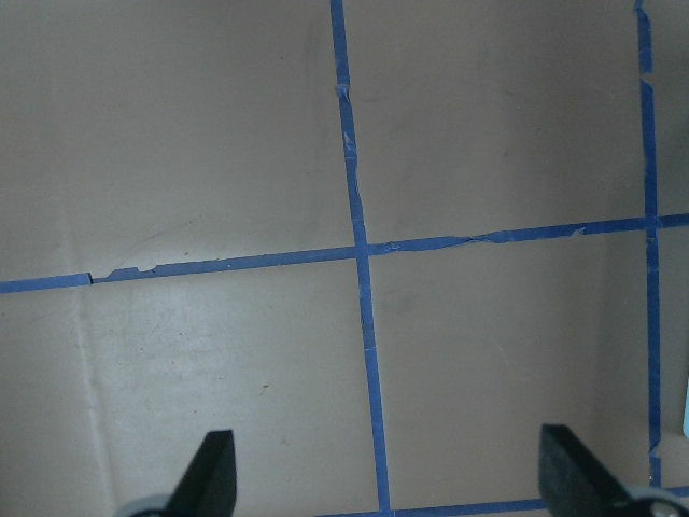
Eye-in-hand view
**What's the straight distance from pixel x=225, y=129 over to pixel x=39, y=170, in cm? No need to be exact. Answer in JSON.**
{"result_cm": 16}

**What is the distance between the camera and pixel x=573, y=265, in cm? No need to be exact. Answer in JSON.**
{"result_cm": 41}

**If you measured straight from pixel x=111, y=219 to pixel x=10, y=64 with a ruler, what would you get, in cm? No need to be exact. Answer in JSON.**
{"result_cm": 15}

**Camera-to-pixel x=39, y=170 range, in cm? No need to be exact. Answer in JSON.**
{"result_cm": 41}

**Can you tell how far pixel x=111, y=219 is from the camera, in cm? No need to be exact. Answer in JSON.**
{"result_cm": 42}

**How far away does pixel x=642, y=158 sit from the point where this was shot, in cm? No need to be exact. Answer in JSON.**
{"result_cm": 40}

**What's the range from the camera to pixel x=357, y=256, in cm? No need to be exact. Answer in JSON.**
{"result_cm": 42}

